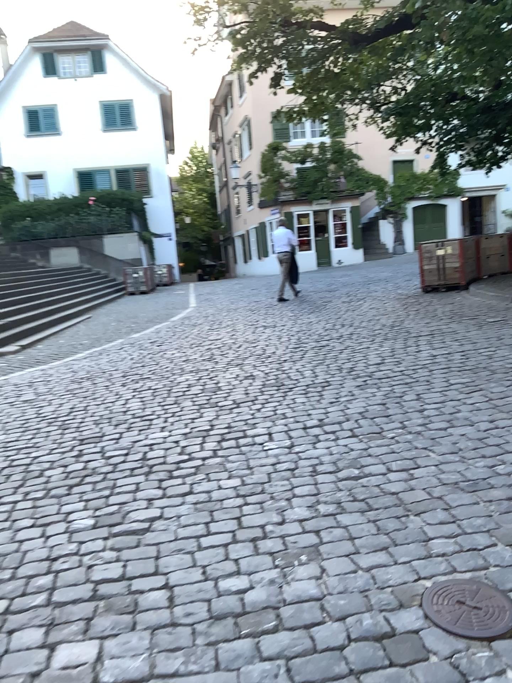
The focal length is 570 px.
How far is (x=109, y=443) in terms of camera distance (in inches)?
157

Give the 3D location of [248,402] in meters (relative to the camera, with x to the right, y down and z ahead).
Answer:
(-0.06, 0.57, 4.69)

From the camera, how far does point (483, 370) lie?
4.84m

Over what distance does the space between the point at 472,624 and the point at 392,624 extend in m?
0.26

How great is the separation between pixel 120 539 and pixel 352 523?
1.07m

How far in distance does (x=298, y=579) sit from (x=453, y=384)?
2.83 m

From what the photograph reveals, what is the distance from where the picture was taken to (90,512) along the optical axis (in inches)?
115

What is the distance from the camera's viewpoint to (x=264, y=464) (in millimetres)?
3393

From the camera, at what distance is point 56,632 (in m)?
2.00

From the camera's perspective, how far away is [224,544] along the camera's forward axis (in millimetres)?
2502

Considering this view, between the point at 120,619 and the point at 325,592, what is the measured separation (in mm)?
750

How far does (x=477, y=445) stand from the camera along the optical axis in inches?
131

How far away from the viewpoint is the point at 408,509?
2.66 meters

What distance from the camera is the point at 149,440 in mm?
3994

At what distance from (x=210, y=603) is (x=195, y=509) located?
0.79m

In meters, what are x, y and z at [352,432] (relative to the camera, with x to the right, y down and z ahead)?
(0.65, 0.65, 3.78)

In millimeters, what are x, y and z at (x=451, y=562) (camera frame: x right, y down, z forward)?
(759, 887, 2197)
